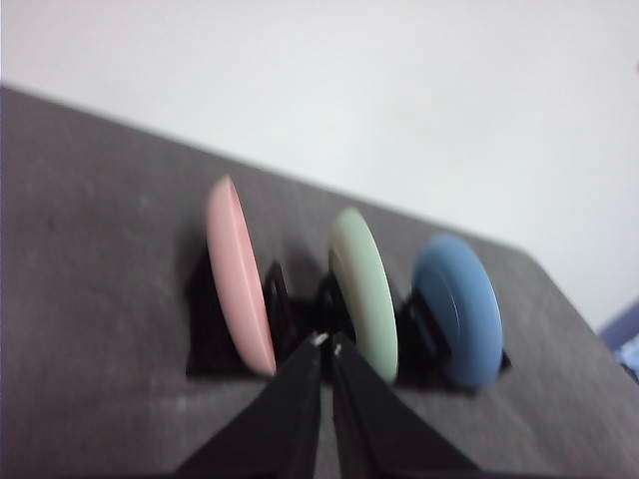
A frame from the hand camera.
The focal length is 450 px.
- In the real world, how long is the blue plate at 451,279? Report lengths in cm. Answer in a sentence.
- End to end, the blue plate at 451,279 spans about 17.8 cm.
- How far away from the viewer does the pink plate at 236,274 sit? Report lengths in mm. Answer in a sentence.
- From where the picture was taken, the pink plate at 236,274 is about 351 mm away.
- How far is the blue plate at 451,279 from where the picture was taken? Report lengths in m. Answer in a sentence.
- The camera sees the blue plate at 451,279 at a depth of 0.506 m.
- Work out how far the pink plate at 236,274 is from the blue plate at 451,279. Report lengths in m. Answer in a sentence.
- In the real scene, the pink plate at 236,274 and the blue plate at 451,279 are separated by 0.261 m, point to point.
